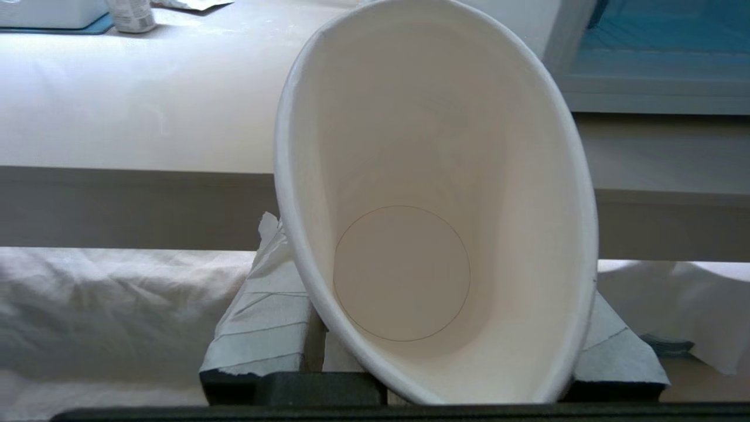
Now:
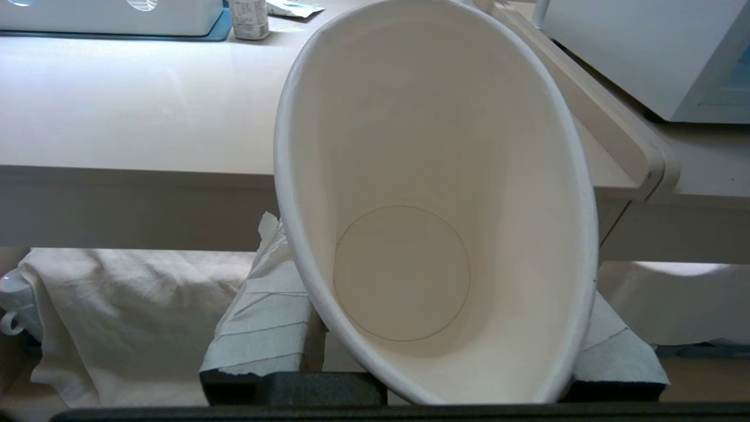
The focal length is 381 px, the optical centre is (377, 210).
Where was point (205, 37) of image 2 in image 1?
[82, 30]
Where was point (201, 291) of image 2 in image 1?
[99, 289]
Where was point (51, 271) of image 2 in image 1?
out of view
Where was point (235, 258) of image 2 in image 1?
[140, 256]
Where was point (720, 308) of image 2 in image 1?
[638, 305]
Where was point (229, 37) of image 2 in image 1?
[111, 30]
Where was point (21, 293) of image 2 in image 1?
out of view
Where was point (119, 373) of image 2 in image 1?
[23, 372]
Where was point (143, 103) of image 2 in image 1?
out of view
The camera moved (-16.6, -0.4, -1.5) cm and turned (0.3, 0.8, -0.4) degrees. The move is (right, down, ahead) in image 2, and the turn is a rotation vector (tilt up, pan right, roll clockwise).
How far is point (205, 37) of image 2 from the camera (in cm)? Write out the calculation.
Same point in image 1: (82, 30)
Lens distortion: small
With the camera's turn undone = (82, 30) rotated by (-0.3, -0.8, 0.4) degrees = (75, 28)
Disparity in x = 75 − 205 = -130 px
Pixels from centre = 75 − 377 = -302 px
Depth = (focal length × move right − pixels from centre × move ahead) ÷ disparity = (381 × (-16.6) − (-302) × (-1.5)) ÷ (-130) = (-6324.6 − 453) ÷ (-130) = -6777.6 ÷ (-130) = 52.1 cm
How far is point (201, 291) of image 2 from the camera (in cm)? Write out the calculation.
Same point in image 1: (99, 289)
Lens distortion: small
With the camera's turn undone = (99, 289) rotated by (-0.3, -0.8, 0.4) degrees = (90, 290)
Disparity in x = 90 − 201 = -111 px
Pixels from centre = 90 − 377 = -287 px
Depth = (focal length × move right − pixels from centre × move ahead) ÷ disparity = (381 × (-16.6) − (-287) × (-1.5)) ÷ (-111) = (-6324.6 − 430.5) ÷ (-111) = -6755.1 ÷ (-111) = 60.9 cm
